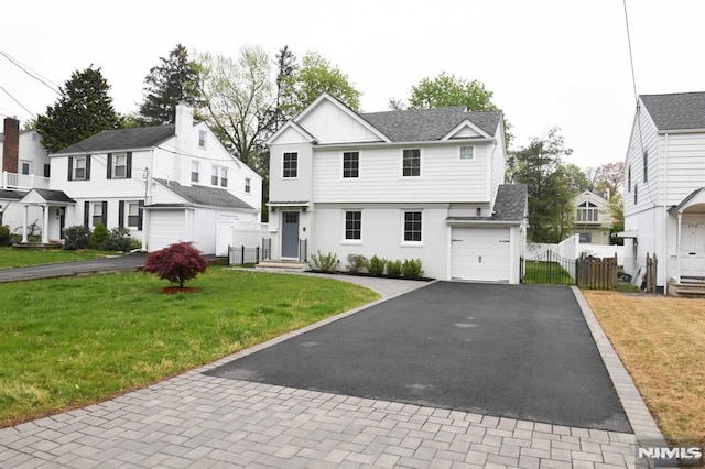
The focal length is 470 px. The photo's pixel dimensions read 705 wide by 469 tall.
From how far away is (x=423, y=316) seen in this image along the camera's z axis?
35.3 feet

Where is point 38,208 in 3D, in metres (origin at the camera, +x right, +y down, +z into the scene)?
(-21.23, -1.75, 31.80)

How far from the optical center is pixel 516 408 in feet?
16.3

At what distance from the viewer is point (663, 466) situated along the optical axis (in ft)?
12.1

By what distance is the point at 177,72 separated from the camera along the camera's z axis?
52.3 meters

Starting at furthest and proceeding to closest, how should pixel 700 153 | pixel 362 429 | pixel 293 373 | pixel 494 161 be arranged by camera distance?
1. pixel 494 161
2. pixel 700 153
3. pixel 293 373
4. pixel 362 429

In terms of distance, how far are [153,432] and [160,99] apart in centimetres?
5296

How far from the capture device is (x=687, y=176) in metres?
16.4

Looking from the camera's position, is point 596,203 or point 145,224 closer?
point 145,224

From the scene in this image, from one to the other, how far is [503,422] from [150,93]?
55380 mm

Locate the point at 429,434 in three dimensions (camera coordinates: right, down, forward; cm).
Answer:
(69, 181, 427)

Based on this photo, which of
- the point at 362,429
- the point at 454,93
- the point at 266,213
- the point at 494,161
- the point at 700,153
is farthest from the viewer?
the point at 266,213

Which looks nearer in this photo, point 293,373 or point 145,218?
point 293,373

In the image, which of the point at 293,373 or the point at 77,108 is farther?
the point at 77,108

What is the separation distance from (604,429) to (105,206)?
101 feet

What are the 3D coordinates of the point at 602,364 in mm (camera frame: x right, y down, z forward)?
(3639, 1904, 6871)

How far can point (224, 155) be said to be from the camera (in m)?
33.9

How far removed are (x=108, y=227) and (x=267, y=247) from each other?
11.9 m

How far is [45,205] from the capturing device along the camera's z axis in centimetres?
2894

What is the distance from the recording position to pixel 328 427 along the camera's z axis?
4.42 m

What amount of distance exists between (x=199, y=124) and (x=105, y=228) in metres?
8.91

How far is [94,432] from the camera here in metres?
4.28

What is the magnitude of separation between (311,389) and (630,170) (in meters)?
23.0
